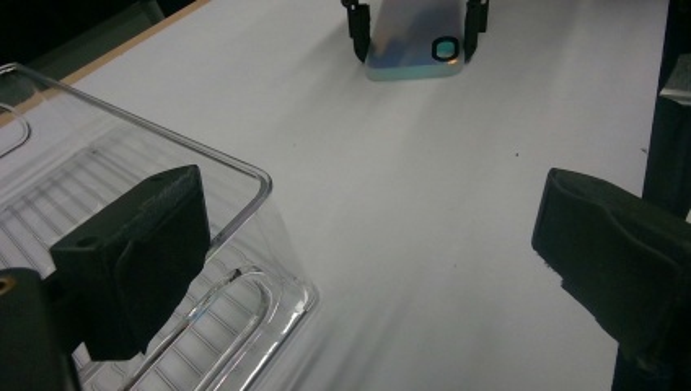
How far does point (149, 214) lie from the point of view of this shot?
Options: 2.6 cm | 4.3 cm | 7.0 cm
7.0 cm
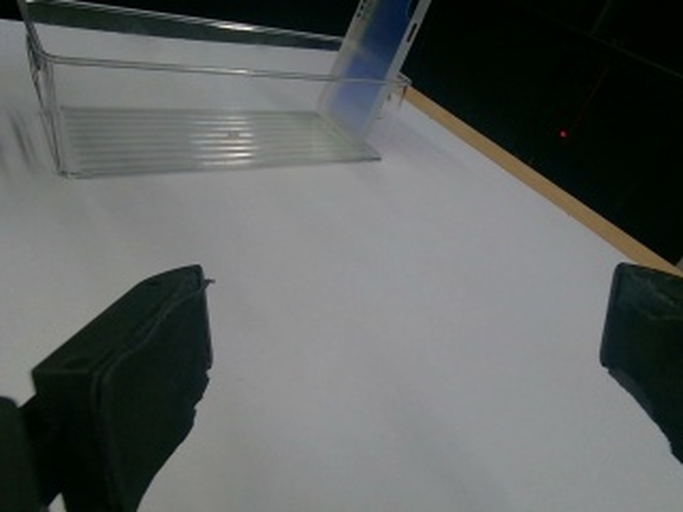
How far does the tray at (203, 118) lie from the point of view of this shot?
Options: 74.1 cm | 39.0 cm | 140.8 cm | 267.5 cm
39.0 cm
